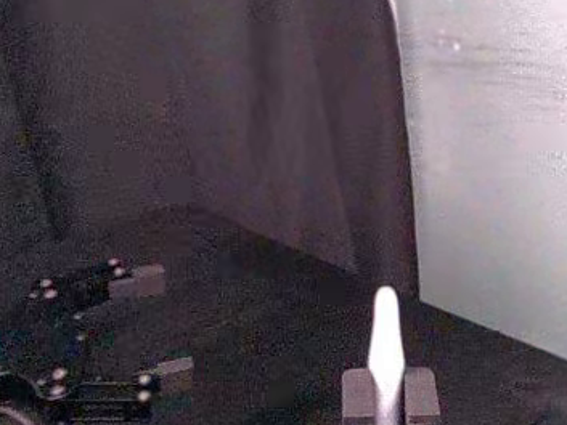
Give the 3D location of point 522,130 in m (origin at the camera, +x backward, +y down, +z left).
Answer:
(-0.767, -0.103, -0.302)

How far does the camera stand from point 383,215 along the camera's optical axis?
0.93 metres

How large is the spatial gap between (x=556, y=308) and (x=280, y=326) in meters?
0.44

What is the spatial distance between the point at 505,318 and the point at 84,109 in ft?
2.08

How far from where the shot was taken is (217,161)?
88.0cm

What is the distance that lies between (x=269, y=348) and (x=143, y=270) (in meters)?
0.16

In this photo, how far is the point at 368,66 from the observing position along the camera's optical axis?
85.2 centimetres

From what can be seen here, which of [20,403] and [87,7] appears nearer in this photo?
[20,403]

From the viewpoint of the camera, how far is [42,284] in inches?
15.80

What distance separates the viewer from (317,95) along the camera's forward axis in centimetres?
87.4

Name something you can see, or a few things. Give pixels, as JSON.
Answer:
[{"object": "spoon handle", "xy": [386, 352]}]

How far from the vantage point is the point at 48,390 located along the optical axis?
344 mm

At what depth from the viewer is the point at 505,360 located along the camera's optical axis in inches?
18.86

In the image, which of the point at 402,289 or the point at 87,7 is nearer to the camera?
the point at 87,7

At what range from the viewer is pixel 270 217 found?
92.6cm

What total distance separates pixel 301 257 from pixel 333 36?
1.078 feet

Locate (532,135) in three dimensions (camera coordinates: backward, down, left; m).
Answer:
(-0.760, -0.096, -0.311)

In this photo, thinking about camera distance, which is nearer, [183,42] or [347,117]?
[183,42]
